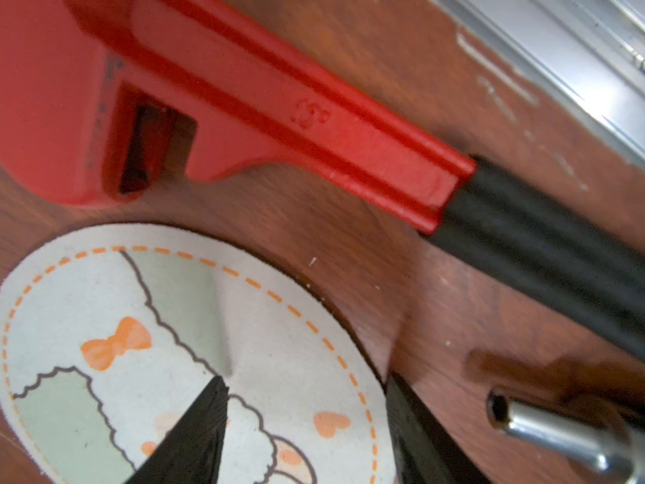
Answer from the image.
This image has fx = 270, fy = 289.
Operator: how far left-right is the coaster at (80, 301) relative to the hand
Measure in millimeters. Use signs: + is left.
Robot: 86
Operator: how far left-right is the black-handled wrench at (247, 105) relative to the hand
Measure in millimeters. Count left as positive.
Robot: 15
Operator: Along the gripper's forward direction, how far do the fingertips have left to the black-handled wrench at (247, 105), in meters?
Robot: 0.007
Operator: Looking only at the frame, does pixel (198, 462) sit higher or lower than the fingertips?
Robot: lower
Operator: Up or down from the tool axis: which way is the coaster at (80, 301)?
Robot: up
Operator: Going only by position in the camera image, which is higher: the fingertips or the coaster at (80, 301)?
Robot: the coaster at (80, 301)
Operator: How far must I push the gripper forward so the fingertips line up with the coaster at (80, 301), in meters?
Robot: 0.017
